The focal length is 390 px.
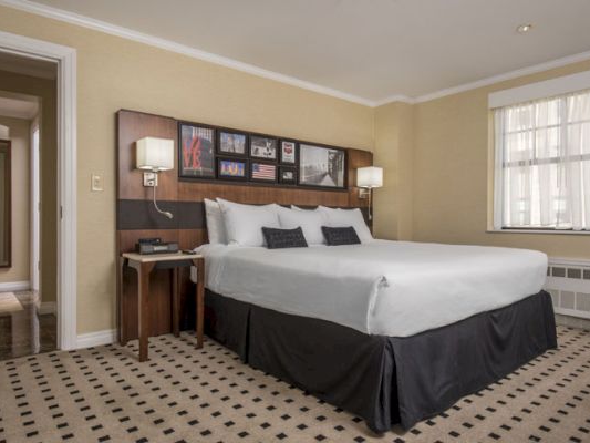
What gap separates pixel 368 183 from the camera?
4.94 metres

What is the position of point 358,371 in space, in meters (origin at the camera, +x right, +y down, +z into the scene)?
(0.32, 0.77, 2.00)

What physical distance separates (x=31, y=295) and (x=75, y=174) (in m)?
3.06

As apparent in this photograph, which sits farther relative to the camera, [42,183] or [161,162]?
[42,183]

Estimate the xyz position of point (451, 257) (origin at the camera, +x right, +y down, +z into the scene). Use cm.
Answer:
(108, 25, 268)

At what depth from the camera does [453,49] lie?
3773 millimetres

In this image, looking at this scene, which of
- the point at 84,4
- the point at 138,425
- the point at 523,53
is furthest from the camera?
the point at 523,53

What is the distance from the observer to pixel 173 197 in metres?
3.56

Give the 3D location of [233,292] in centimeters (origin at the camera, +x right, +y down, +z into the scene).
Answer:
(-48, 56, 303)

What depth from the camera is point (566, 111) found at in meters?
3.99

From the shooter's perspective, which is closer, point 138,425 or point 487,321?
point 138,425

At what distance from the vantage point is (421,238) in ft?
17.3

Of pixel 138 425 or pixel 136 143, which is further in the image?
pixel 136 143

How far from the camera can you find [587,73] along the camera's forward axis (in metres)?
3.81

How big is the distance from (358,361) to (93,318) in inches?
93.5

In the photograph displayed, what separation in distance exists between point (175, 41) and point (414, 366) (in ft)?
11.1

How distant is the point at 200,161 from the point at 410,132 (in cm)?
302

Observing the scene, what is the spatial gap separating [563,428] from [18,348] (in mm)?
3725

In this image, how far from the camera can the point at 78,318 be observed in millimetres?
3179

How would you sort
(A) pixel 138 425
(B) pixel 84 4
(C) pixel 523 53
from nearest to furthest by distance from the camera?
(A) pixel 138 425 → (B) pixel 84 4 → (C) pixel 523 53

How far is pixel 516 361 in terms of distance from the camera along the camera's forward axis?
107 inches

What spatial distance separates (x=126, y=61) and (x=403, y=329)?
3.17 meters

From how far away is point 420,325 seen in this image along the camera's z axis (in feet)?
6.72
